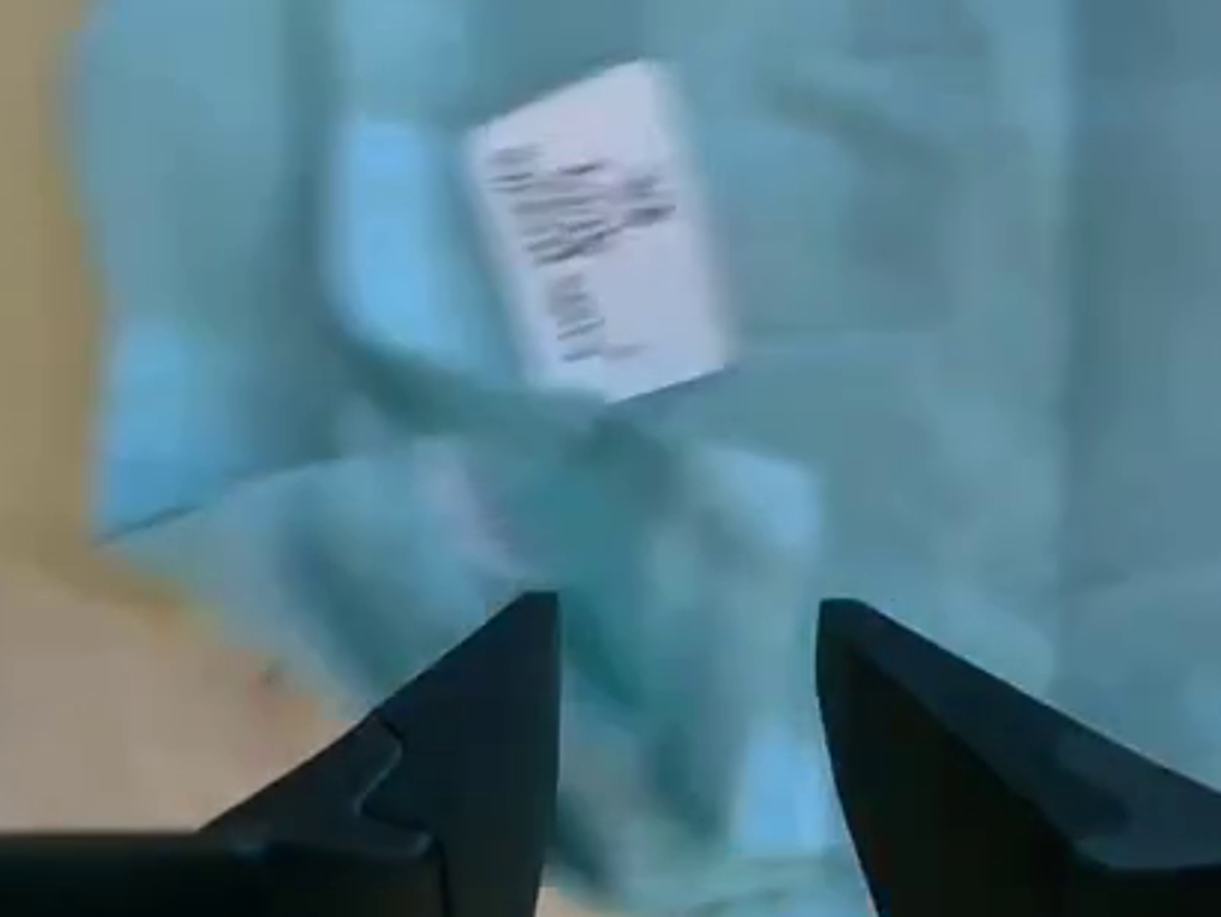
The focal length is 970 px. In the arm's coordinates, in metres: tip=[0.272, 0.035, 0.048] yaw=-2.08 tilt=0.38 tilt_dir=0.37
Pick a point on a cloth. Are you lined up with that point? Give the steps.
Cloth: at (665, 501)
Spot straight below the gripper: (766, 557)
Gap right in the picture ≈ -0.016 m
Gap up in the picture ≈ 0.008 m
Picture right, in the arm's axes = (cos(yaw), sin(yaw)) = (cos(-2.08), sin(-2.08)) = (-0.487, -0.873)
Picture up, in the arm's axes = (-sin(yaw), cos(yaw)) = (0.873, -0.487)
Move = gap right * picture right + gap up * picture up = -0.016 * (-0.487, -0.873) + 0.008 * (0.873, -0.487) = (0.015, 0.010) m
Goal = tip + move = (0.272, 0.035) + (0.015, 0.010) = (0.287, 0.045) m
Length of the move = sqrt(0.015^2 + 0.010^2) = 0.018 m
Lined up (within 0.02 m)? 0.018 < 0.02, so yes
